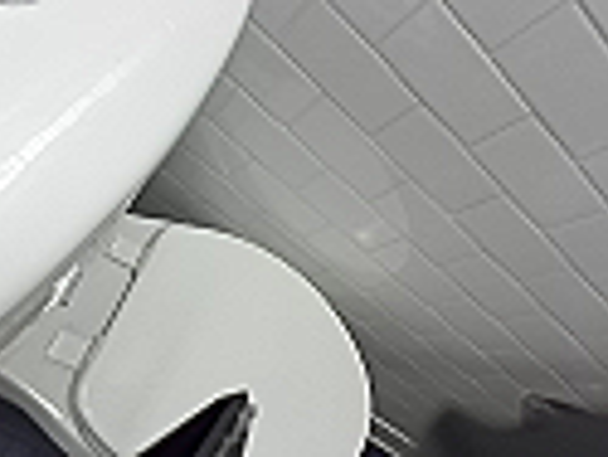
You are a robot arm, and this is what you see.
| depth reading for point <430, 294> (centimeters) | 69.6 |
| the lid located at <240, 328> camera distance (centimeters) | 62.4 |
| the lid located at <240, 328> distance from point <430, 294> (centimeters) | 30.4 |
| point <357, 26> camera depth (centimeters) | 43.0 |
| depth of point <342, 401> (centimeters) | 69.1 |
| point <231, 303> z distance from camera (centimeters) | 63.0 |
